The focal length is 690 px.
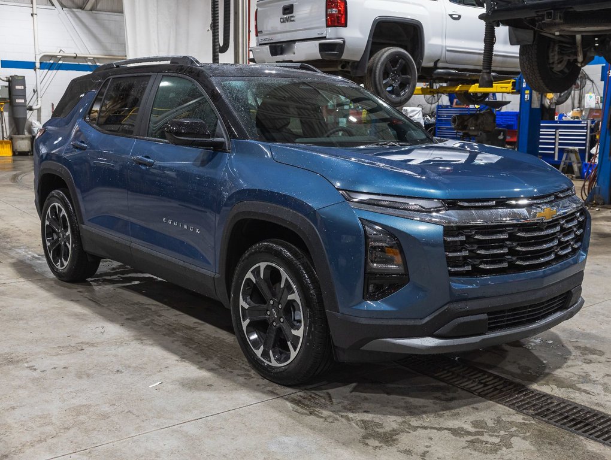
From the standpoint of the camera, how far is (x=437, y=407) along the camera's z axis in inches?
131

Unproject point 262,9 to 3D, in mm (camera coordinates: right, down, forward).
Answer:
(-592, -3052, 9609)

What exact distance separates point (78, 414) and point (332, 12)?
660cm

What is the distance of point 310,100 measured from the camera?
421 cm

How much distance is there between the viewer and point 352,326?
10.2ft

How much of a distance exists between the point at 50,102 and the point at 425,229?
19.9 metres

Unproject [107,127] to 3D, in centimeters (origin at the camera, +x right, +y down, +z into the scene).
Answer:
(-138, -72, 486)

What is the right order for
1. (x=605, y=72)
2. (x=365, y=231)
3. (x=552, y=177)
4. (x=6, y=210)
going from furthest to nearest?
(x=605, y=72)
(x=6, y=210)
(x=552, y=177)
(x=365, y=231)

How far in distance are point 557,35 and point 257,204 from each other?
4.81 metres

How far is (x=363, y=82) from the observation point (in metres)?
9.37

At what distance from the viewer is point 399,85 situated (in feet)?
30.9

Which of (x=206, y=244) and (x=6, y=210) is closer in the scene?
(x=206, y=244)

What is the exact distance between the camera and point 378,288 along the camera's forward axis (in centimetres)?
309

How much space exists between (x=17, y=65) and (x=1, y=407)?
61.7 ft

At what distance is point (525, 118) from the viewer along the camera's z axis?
12.1m

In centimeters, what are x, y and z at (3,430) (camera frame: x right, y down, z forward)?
(-131, 87, 301)

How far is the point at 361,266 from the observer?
303cm

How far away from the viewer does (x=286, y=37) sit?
920cm

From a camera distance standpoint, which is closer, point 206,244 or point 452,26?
point 206,244

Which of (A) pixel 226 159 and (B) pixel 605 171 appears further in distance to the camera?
(B) pixel 605 171

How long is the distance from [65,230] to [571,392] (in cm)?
376

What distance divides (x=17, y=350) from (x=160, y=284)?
168cm

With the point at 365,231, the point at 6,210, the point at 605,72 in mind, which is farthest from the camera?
the point at 605,72
